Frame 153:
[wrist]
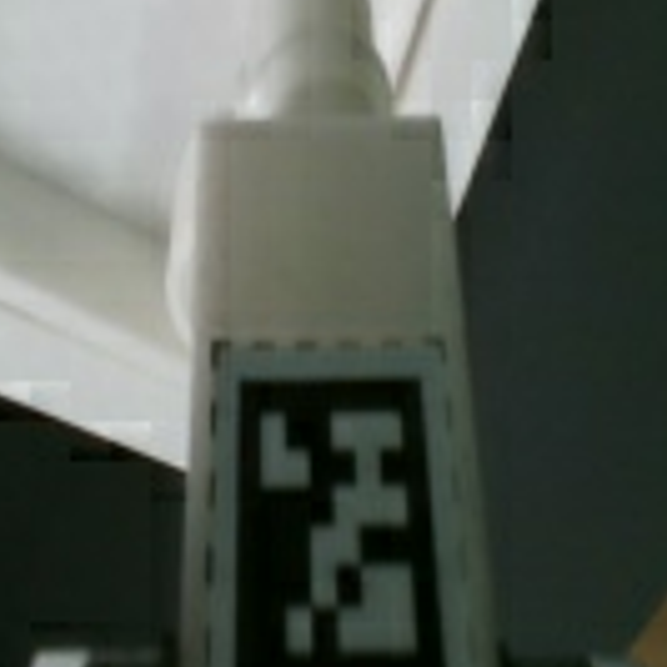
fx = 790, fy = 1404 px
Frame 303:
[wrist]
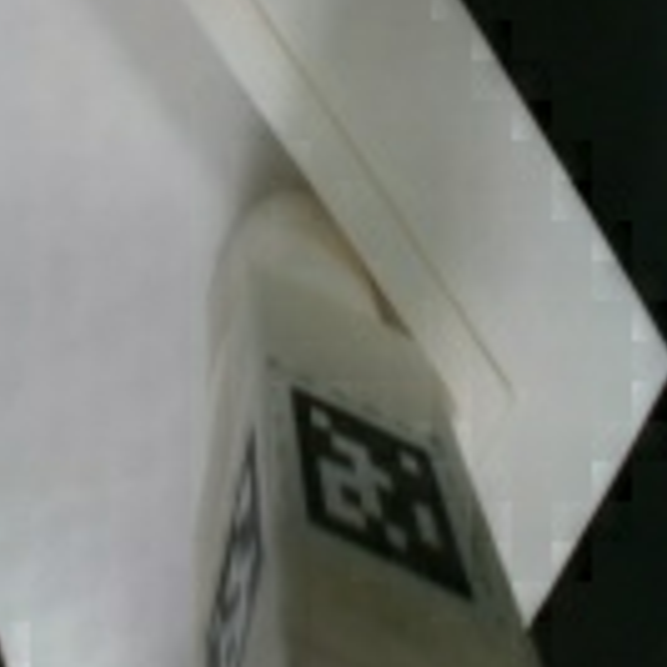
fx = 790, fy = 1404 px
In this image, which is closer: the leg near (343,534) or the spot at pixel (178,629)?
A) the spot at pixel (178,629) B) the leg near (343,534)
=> B
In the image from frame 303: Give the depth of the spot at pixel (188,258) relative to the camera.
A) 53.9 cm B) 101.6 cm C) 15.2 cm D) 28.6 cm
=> C
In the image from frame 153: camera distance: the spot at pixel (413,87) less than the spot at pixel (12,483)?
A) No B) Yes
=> B
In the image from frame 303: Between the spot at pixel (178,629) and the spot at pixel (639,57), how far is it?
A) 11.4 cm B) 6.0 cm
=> A
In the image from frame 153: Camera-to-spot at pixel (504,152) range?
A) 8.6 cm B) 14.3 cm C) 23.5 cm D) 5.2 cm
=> C
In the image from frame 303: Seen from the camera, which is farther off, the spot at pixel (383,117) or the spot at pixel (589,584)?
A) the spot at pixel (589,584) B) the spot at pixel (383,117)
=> A
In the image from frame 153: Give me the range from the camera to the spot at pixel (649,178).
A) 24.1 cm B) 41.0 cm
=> A
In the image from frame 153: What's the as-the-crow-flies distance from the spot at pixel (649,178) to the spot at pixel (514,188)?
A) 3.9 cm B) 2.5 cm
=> A
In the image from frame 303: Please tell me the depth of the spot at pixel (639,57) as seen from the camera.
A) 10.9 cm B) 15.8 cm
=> B
